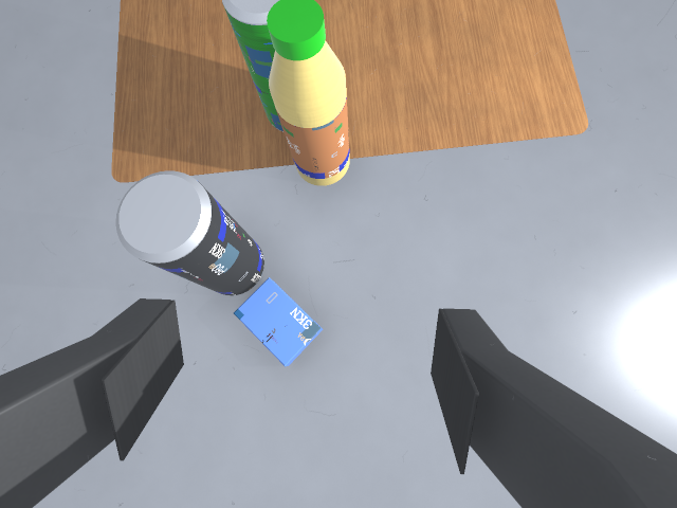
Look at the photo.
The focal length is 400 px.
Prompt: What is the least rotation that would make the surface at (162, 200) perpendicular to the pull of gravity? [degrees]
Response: 0

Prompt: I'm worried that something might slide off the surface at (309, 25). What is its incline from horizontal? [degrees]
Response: 0

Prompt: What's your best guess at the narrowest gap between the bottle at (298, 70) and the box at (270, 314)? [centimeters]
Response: 9.3

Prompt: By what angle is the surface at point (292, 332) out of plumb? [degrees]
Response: 90

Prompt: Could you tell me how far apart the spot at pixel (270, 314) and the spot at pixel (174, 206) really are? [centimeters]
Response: 12.8

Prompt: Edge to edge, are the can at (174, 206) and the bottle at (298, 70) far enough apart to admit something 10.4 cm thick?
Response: no

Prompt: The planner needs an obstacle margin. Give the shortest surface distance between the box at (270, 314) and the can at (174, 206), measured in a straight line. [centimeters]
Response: 0.8

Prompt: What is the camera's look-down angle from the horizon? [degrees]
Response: 76

